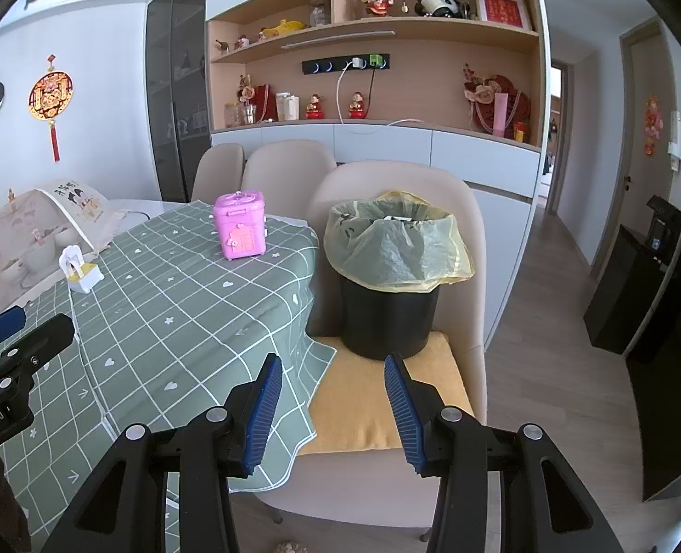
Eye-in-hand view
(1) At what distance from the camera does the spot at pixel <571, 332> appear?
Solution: Its depth is about 1283 millimetres.
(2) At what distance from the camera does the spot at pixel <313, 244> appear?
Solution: Its depth is about 500 millimetres.
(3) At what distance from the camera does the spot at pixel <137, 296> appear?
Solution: Its depth is about 351 millimetres.
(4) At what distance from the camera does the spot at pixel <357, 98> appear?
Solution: Its depth is about 1194 millimetres.
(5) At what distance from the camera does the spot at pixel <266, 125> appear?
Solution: Its depth is about 1239 millimetres.
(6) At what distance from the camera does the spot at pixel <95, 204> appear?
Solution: Its depth is about 596 millimetres.
